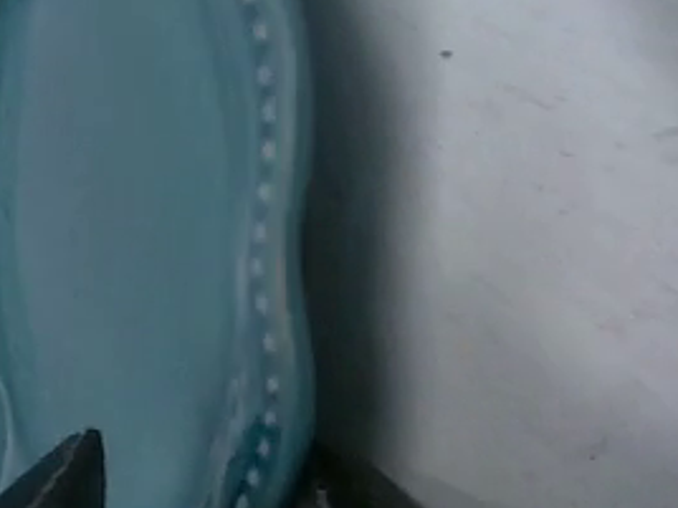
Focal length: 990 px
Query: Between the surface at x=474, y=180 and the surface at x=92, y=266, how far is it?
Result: 10.9 centimeters
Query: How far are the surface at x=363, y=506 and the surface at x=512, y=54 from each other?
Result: 5.3 centimeters
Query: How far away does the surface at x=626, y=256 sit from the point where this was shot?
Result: 10.2 centimeters
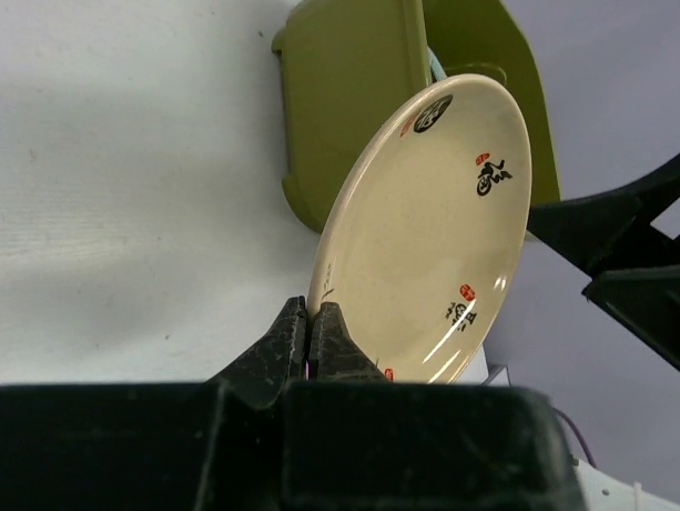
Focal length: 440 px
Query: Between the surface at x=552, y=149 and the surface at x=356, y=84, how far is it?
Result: 37.4 centimeters
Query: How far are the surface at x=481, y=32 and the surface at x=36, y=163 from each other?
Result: 51.9 centimeters
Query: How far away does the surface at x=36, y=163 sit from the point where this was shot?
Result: 25.1 centimeters
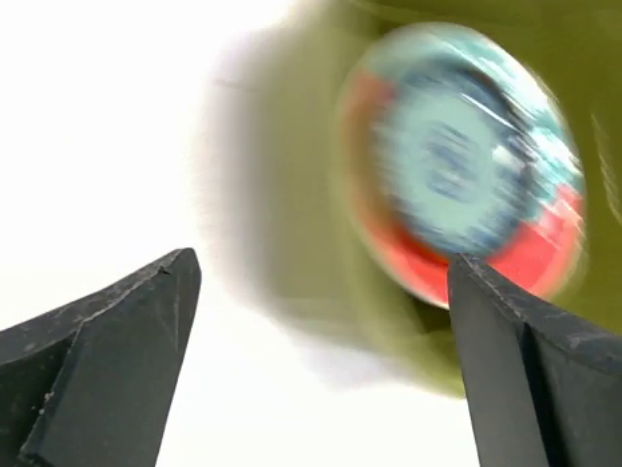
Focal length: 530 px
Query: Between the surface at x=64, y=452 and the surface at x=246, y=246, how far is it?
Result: 30.1 centimeters
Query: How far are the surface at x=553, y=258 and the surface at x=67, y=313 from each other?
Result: 38.6 centimeters
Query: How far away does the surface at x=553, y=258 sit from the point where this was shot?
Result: 40.6 centimeters
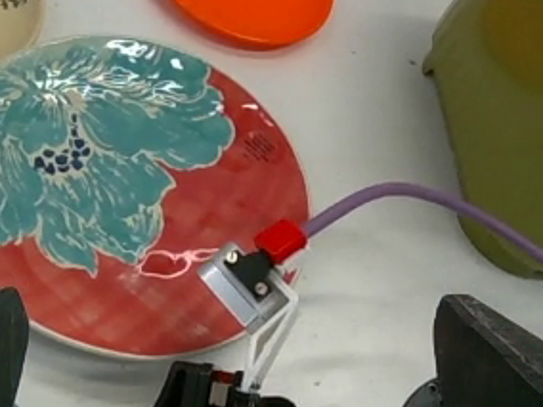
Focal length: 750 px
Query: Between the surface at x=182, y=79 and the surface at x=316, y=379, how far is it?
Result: 21.0 centimeters
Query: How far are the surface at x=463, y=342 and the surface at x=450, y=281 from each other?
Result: 40.3 centimeters
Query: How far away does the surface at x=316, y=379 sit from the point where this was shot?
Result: 44.2 centimeters
